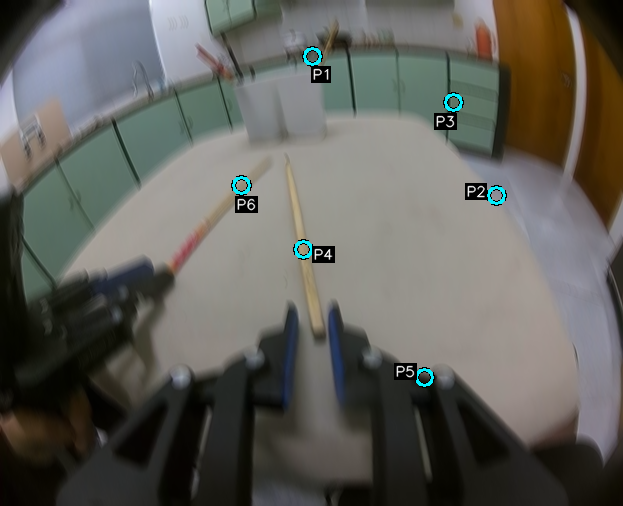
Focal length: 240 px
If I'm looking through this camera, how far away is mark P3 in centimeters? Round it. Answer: 121
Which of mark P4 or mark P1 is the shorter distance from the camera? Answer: mark P4
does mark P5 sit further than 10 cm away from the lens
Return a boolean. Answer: False
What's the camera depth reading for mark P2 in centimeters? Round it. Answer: 102
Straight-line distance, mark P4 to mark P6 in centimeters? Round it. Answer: 14
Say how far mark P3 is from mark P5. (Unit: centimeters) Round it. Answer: 186
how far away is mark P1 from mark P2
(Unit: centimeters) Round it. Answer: 167
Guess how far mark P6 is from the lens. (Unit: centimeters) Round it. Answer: 26
